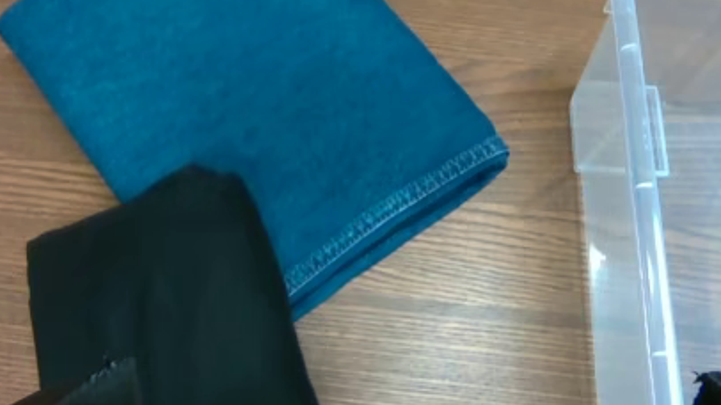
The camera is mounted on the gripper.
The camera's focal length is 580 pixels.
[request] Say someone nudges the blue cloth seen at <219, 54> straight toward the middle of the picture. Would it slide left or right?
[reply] Right.
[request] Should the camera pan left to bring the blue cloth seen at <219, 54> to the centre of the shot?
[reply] Yes.
